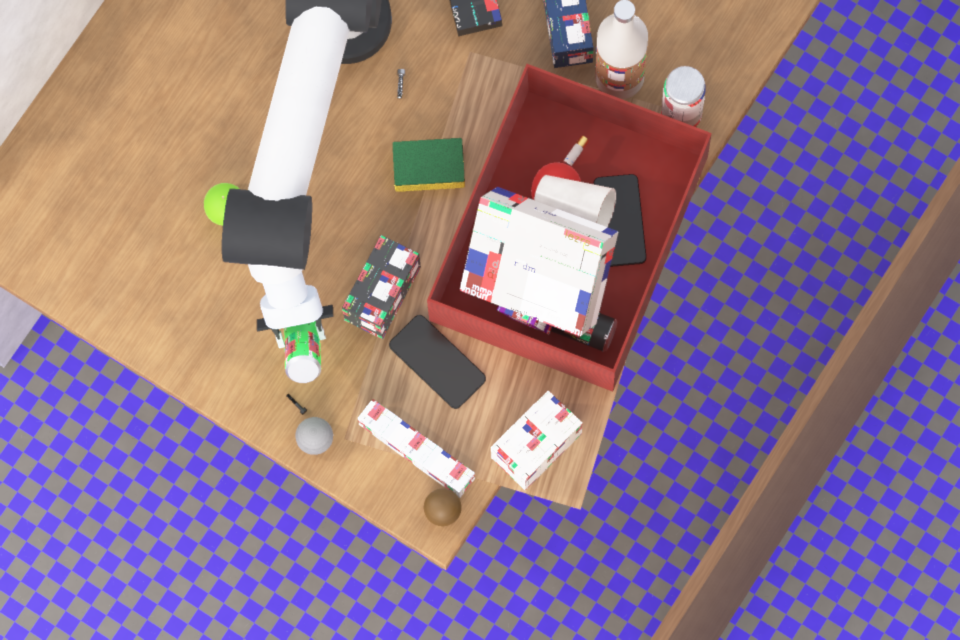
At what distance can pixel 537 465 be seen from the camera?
513.2 centimetres

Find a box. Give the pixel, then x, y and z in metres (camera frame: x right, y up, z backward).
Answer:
(538, 261), at (0.086, 0.086, -5.102)

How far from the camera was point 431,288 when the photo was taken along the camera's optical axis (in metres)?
5.28

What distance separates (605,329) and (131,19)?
89.9 centimetres

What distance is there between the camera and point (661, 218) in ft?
17.40

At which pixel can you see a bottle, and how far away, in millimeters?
(621, 52), 5163 millimeters

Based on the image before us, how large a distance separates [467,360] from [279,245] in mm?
418

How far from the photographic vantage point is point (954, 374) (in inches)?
237.37

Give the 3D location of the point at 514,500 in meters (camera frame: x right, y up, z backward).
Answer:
(0.060, -0.312, -5.985)

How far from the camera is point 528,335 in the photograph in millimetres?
5259

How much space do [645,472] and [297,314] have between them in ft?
3.57

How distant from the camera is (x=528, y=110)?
5351mm

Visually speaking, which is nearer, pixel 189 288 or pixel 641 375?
pixel 189 288

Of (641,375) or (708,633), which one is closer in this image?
(708,633)

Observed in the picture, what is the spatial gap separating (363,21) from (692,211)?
1.22m

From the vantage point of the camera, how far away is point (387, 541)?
5.97 meters

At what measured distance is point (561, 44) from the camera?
5.30m

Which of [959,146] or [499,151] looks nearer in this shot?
[499,151]

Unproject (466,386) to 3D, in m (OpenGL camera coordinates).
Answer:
(-0.020, -0.101, -5.235)
